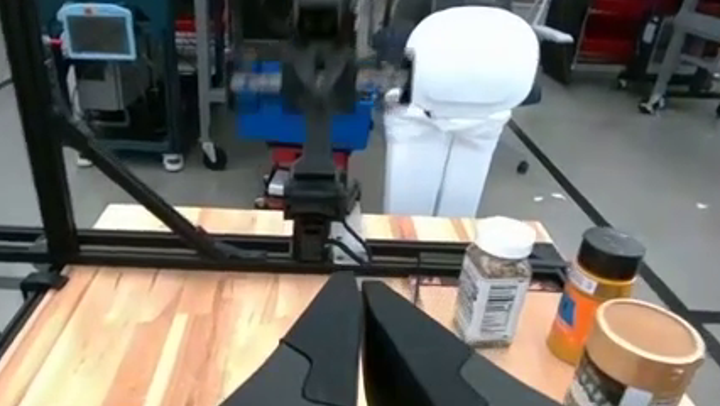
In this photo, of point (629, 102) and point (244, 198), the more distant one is point (629, 102).
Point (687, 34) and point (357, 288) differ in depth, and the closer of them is point (357, 288).
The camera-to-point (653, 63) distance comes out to 4.35 m.
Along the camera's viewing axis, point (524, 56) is 1.79 m out.
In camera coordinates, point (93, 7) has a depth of 2.25 m.
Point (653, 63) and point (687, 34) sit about 0.41 m from each other.
